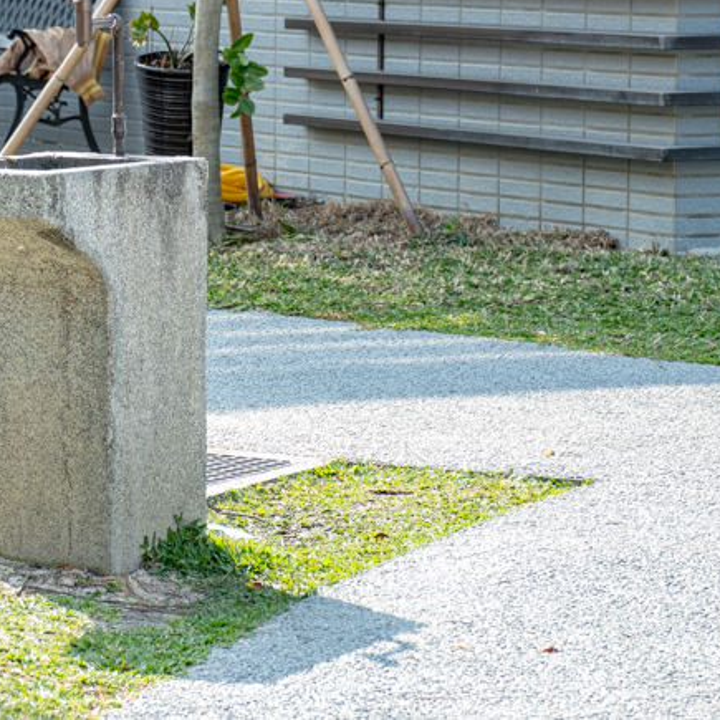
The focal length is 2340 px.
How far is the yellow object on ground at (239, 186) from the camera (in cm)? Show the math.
Edge pixels: (220, 188), (273, 188)
Physical size ≈ 22.7 cm
Apparent size = 273 - 220 = 53 px
Depth = focal length · physical size / apparent size = 2340 · 22.7 / 53 = 1002.2 cm
